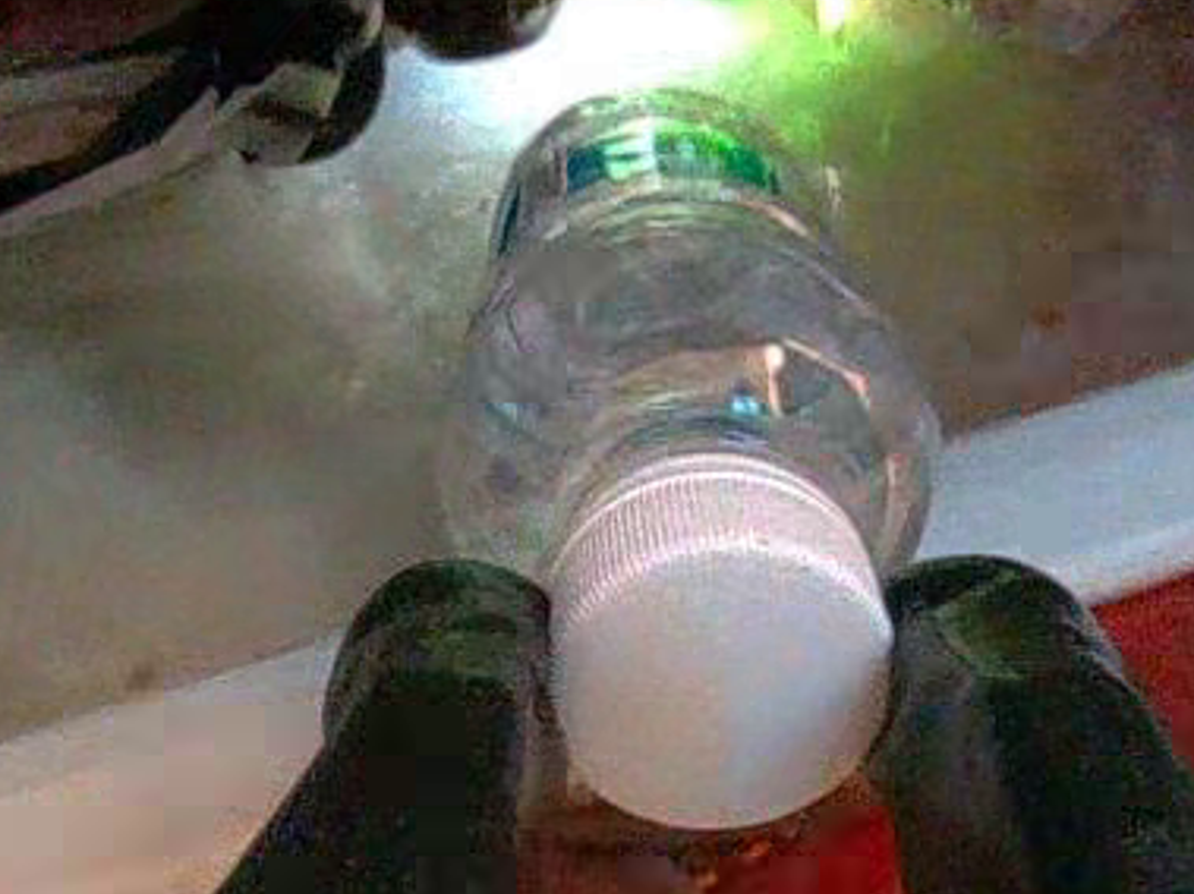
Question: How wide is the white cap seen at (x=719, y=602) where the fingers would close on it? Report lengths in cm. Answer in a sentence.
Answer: To fit around the white cap seen at (x=719, y=602), the fingers should spread 2.4 centimeters.

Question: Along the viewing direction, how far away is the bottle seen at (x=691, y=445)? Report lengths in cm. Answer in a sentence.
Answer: The depth of the bottle seen at (x=691, y=445) is 10.5 centimeters.

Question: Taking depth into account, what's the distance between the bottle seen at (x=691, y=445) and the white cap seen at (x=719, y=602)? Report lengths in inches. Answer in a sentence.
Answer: The straight-line distance between the bottle seen at (x=691, y=445) and the white cap seen at (x=719, y=602) is 0.7 inches.

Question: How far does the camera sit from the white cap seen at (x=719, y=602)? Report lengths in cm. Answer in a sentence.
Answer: From the lens, the white cap seen at (x=719, y=602) is about 9.1 centimeters away.

